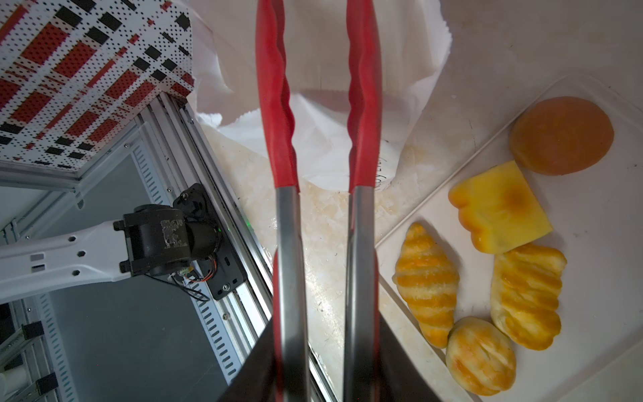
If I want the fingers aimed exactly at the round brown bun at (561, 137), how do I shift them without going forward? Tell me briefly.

Roughly 282 mm right and 28 mm up.

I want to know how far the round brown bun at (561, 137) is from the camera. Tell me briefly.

Depth: 268 mm.

